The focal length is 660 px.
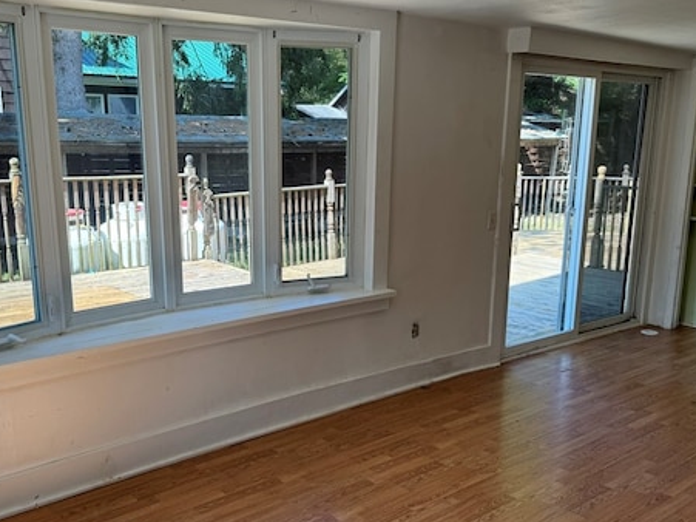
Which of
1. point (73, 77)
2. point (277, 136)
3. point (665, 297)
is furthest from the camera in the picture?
point (665, 297)

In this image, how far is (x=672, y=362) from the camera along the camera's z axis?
4770 mm

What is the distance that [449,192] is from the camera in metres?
4.07

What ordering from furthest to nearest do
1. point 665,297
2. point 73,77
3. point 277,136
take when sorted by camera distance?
point 665,297, point 277,136, point 73,77

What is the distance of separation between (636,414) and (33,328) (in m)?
3.23

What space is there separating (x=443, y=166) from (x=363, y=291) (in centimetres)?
90

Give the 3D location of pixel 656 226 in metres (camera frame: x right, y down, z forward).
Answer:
(2.50, -0.28, 5.60)

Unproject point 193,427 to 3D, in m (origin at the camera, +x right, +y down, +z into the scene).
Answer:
(-0.75, 0.81, 3.14)

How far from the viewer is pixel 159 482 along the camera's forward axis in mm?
2892

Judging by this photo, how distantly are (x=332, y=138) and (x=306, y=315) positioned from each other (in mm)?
995

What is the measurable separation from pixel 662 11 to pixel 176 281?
2790 mm

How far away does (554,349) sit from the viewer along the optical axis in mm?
4978

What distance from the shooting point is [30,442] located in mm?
2629

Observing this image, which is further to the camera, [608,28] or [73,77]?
[608,28]

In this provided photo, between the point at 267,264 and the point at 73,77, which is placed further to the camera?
the point at 267,264

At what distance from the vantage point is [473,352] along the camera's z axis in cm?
444

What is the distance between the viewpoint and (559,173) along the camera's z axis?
493cm

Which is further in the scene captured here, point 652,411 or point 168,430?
point 652,411

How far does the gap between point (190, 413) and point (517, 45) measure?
2844 millimetres

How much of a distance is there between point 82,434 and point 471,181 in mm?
2671

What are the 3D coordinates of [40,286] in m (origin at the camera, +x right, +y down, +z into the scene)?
(-1.35, 0.11, 2.81)

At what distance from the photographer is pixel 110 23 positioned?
2892mm

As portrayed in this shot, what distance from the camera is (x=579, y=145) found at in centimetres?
498
